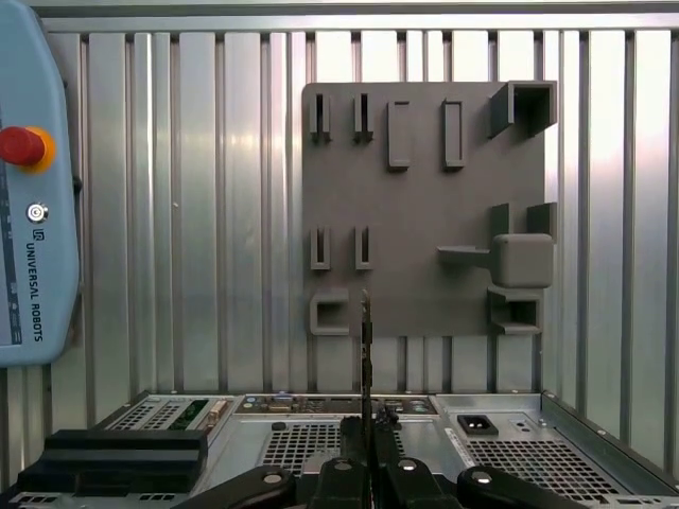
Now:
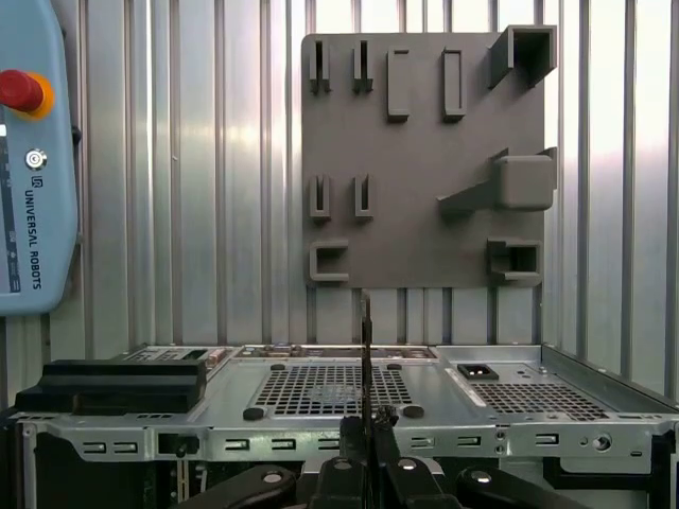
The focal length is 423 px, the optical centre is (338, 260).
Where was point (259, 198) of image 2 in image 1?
[260, 244]
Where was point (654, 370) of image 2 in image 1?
[653, 417]
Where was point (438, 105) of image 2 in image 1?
[438, 155]
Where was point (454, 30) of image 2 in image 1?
[455, 78]
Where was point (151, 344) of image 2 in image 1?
[152, 391]
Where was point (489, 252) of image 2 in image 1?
[489, 302]
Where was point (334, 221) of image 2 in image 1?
[335, 270]
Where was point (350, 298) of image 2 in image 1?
[351, 345]
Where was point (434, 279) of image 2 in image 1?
[434, 330]
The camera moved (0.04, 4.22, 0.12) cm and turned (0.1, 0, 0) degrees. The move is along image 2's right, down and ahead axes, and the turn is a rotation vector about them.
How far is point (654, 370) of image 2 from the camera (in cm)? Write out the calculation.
Same point in image 1: (653, 417)
Lens distortion: small
Without the rotation = (653, 417) rotated by (-0.1, 0, 0) degrees = (653, 418)
Disparity in y = 418 − 370 = 48 px
Pixels from centre = 418 − 260 = 158 px
Depth = (focal length × move down − pixels from centre × move ahead) ÷ disparity = (423 × 4.22 − 158 × 0.12) ÷ 48 = (1785.06 − 18.96) ÷ 48 = 1766.1 ÷ 48 = 36.8 cm
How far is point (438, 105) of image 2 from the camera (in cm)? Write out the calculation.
Same point in image 1: (438, 155)
Lens distortion: small
Without the rotation = (438, 155) rotated by (-0.1, 0, 0) degrees = (438, 156)
Disparity in y = 156 − 105 = 51 px
Pixels from centre = 156 − 260 = -104 px
Depth = (focal length × move down − pixels from centre × move ahead) ÷ disparity = (423 × 4.22 − (-104) × 0.12) ÷ 51 = (1785.06 − (-12.48)) ÷ 51 = 1797.54 ÷ 51 = 35.2 cm
